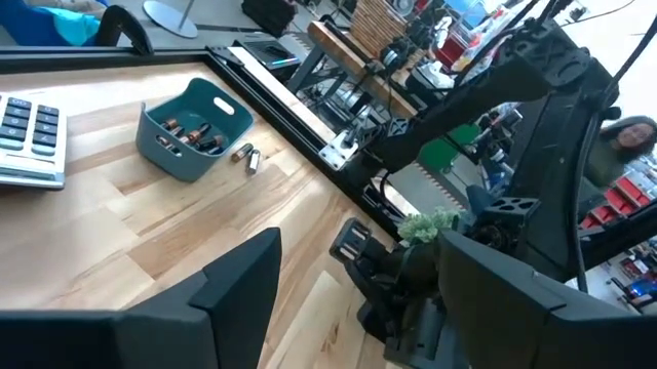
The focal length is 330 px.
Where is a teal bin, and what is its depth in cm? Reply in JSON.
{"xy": [203, 104], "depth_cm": 49.8}
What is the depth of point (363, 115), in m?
3.113
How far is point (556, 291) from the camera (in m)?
0.064
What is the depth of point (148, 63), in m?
0.519
